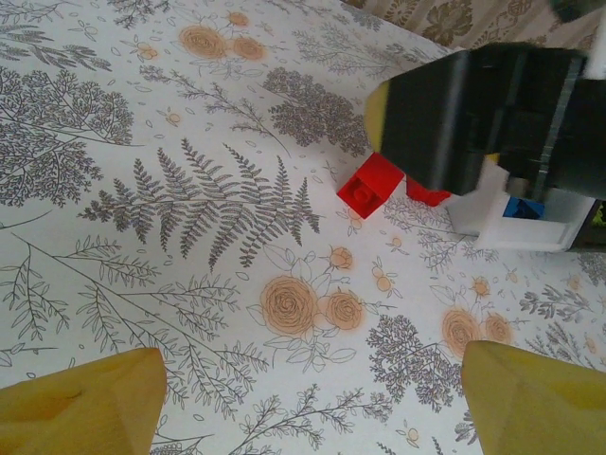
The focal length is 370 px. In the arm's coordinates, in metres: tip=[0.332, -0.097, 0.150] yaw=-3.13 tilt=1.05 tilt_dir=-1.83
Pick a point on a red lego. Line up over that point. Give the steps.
Red lego: pixel (371, 183)
Where the gripper would land: (211, 408)
Error right in the image: about 0.096 m
Error up in the image: about 0.154 m
Image right, in the arm's axes = (cos(yaw), sin(yaw)) = (cos(-3.13), sin(-3.13)) = (-1.000, -0.012)
Image up, in the arm's axes = (-sin(yaw), cos(yaw)) = (0.012, -1.000)
Move = error right * image right + error up * image up = 0.096 * (-1.000, -0.012) + 0.154 * (0.012, -1.000) = (-0.094, -0.155) m
New position = tip + move = (0.332, -0.097) + (-0.094, -0.155) = (0.238, -0.252) m
Distance to move = sqrt((-0.094)^2 + (-0.155)^2) = 0.181 m
Lined up to begin with (within 0.02 m)? 0.181 >= 0.02, so no
